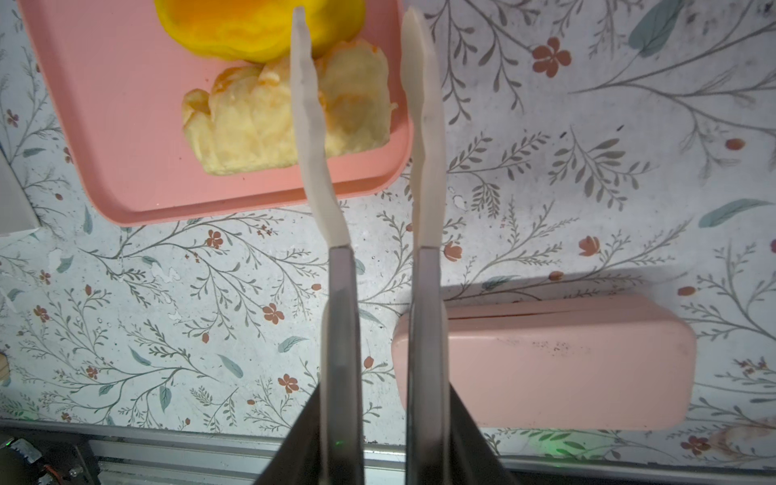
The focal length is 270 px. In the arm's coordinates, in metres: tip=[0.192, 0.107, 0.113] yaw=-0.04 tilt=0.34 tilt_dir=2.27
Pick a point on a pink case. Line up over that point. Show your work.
Pink case: at (580, 362)
Spot straight below the gripper: (416, 279)
Gap right in the picture ≈ 0.095 m
Gap up in the picture ≈ -0.027 m
Picture right, in the arm's axes = (cos(yaw), sin(yaw)) = (cos(-0.04), sin(-0.04)) = (0.999, -0.040)
Picture up, in the arm's axes = (-sin(yaw), cos(yaw)) = (0.040, 0.999)
Move = gap right × picture right + gap up × picture up = 0.095 × (0.999, -0.040) + (-0.027) × (0.040, 0.999) = (0.094, -0.031) m
New position = tip + move = (0.192, 0.107) + (0.094, -0.031) = (0.286, 0.076) m
Distance to move = √(0.094² + (-0.031)²) = 0.099 m
Already lined up (within 0.02 m)? 0.099 ≥ 0.02, so no
